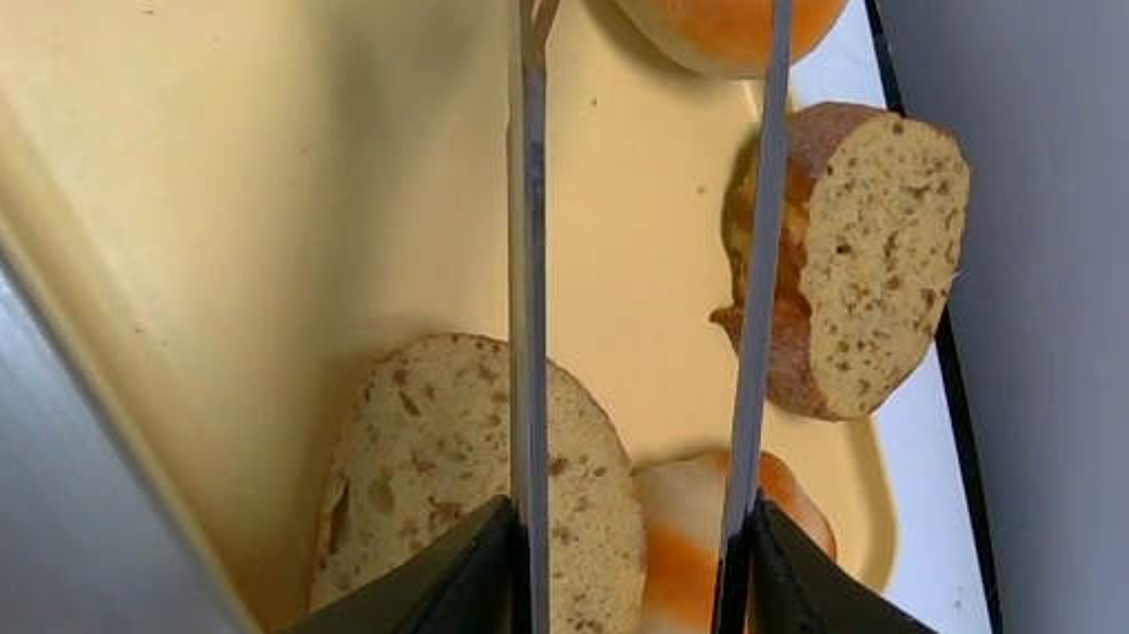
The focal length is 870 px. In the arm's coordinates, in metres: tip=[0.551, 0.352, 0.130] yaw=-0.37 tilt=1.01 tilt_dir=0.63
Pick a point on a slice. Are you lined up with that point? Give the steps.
Slice: pixel (877, 178)
Spot straight below the gripper: (439, 465)
Error right in the image ≈ 0.147 m
Error up in the image ≈ 0.082 m
Image right, in the arm's axes = (cos(yaw), sin(yaw)) = (cos(-0.37), sin(-0.37)) = (0.932, -0.362)
Image up, in the arm's axes = (-sin(yaw), cos(yaw)) = (0.362, 0.932)
Move = error right × image right + error up × image up = 0.147 × (0.932, -0.362) + 0.082 × (0.362, 0.932) = (0.167, 0.023) m
Target = tip + move = (0.551, 0.352) + (0.167, 0.023) = (0.718, 0.375) m
Length of the move = √(0.167² + 0.023²) = 0.169 m
Lined up (within 0.02 m)? 0.169 ≥ 0.02, so no
